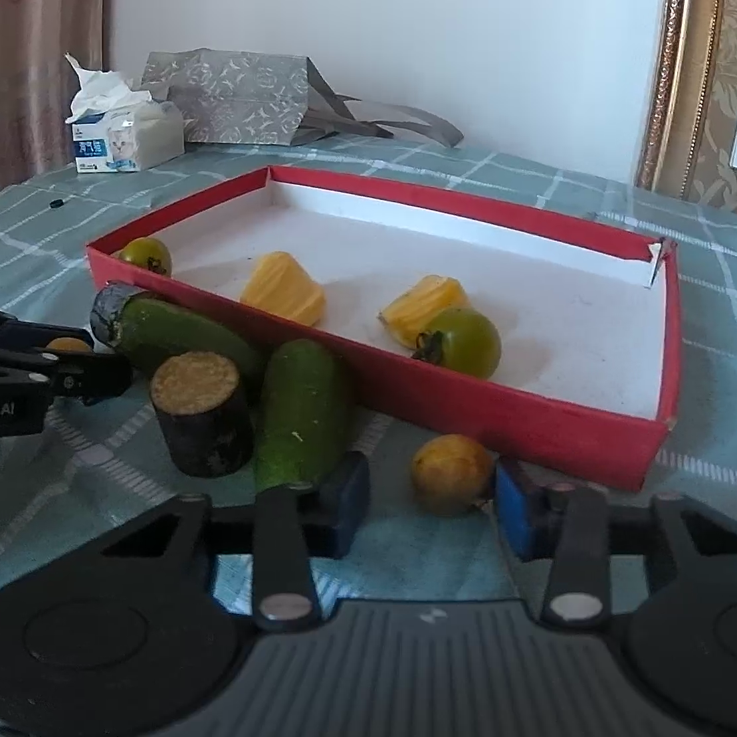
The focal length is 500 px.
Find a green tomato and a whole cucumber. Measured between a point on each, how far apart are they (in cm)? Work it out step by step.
Green tomato: pixel (462, 341), depth: about 19.6 cm
Whole cucumber: pixel (307, 392), depth: about 16.1 cm
Offset in the image plane: about 5.6 cm
Depth offset = 19.6 - 16.1 = 3.5 cm
Total distance = sqrt(offset in the image plane^2 + depth offset^2) = sqrt(5.6^2 + 3.5^2) = 6.6 cm
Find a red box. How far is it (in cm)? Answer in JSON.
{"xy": [603, 446], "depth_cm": 16.3}
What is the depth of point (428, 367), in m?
0.17
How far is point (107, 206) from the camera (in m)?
0.39
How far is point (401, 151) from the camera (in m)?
0.58
